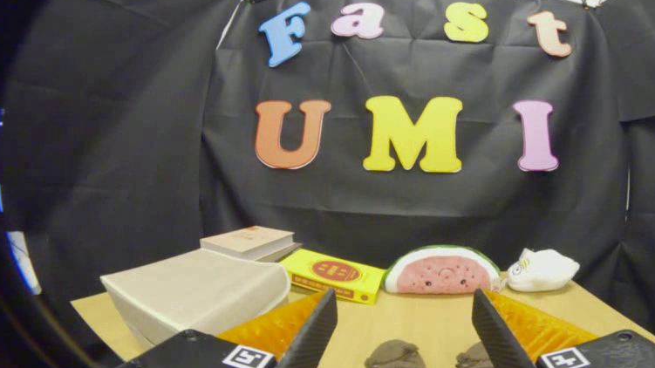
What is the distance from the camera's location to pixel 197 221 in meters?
1.217

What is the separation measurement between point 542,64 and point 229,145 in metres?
1.411

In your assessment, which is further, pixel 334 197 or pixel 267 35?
pixel 267 35

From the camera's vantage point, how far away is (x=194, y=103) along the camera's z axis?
1254mm

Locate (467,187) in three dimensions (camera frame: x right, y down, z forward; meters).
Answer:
(0.472, 0.016, 0.877)

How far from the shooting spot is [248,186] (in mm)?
1189

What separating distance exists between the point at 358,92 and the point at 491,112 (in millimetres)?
516

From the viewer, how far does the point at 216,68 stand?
4.283 feet

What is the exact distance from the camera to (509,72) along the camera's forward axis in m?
0.830

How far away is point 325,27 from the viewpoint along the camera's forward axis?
3.692 ft

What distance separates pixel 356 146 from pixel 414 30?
61.7cm

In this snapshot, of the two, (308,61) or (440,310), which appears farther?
(308,61)

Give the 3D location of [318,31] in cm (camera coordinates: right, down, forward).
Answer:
(-9.7, -79.6, 113.8)

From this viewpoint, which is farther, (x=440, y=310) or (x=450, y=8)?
(x=450, y=8)

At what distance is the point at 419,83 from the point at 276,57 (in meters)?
0.719

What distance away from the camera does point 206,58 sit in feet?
4.193

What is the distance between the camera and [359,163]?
102.7 centimetres

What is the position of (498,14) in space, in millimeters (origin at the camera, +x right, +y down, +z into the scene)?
(678, -869, 842)

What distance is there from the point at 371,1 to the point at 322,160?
2.936 feet

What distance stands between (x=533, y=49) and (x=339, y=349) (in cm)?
131.2

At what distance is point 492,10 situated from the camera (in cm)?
85.1

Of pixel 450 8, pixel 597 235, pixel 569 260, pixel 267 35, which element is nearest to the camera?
pixel 569 260

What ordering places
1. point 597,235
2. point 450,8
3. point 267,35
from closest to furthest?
point 597,235
point 450,8
point 267,35
